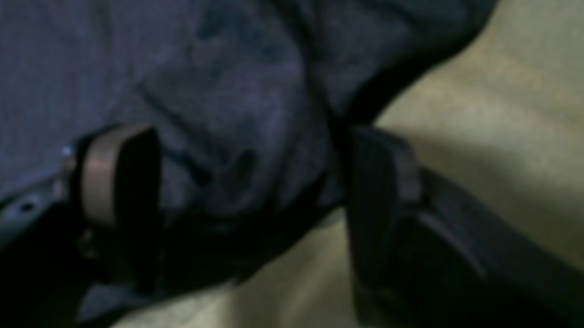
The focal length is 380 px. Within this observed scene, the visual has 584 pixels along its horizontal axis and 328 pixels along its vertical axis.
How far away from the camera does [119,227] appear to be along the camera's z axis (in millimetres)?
78

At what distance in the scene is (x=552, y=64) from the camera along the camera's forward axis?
0.424 ft

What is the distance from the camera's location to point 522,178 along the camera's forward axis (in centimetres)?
12.2

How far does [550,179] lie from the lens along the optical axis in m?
0.121

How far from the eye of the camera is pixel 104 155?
7.6cm

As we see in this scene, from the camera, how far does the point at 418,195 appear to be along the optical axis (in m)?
0.078

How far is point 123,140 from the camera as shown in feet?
0.265

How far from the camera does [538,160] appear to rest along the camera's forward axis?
0.402 feet

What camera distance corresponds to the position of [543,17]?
13.0 cm

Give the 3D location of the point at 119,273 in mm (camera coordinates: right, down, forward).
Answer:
(-40, 26, 85)

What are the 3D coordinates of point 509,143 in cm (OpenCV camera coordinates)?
(6.5, -0.6, 12.4)
